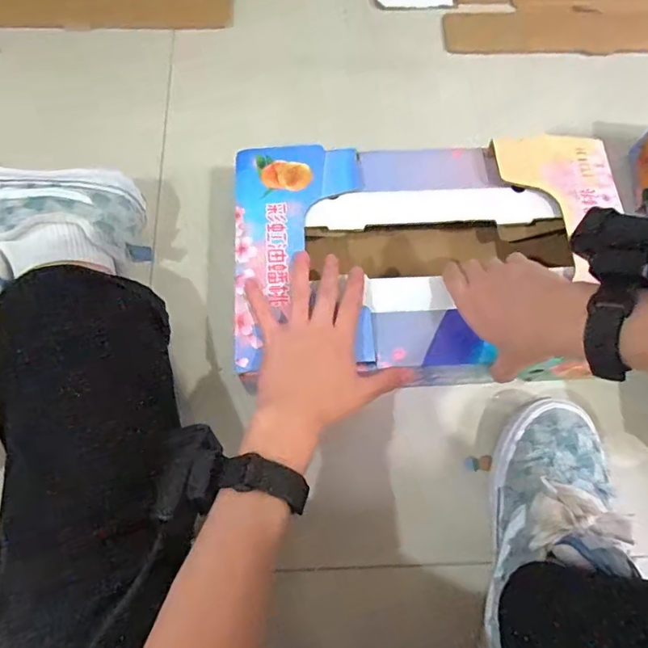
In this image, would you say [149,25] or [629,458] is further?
[149,25]

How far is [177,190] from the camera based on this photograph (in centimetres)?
63.7

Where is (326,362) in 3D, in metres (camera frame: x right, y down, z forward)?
(0.002, 0.032, 0.423)

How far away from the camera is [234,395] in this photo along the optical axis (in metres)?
0.546

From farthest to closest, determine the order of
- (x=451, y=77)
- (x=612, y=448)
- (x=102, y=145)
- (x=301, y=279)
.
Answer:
1. (x=451, y=77)
2. (x=102, y=145)
3. (x=612, y=448)
4. (x=301, y=279)

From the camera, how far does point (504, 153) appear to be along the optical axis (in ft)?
1.761

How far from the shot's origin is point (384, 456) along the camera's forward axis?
52.8 cm

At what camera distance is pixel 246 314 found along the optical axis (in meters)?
0.479

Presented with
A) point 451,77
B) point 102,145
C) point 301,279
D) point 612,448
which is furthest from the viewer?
point 451,77

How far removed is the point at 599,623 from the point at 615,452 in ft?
0.769

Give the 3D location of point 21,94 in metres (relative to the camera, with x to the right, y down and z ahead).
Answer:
(-0.421, -0.319, 0.699)

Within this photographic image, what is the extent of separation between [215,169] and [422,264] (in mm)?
288

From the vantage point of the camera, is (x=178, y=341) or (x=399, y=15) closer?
(x=178, y=341)

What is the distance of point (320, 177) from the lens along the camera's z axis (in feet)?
1.743

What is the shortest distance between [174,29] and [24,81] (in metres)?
0.222

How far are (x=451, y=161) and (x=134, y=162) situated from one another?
1.311 ft

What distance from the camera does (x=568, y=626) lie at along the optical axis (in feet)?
1.173

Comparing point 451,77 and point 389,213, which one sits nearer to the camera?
point 389,213

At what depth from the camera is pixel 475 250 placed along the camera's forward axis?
0.614m

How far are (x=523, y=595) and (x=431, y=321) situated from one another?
0.775ft

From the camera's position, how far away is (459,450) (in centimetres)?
52.7

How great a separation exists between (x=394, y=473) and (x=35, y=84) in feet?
2.329

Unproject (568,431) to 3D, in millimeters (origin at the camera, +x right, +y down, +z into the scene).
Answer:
(233, 103, 478)
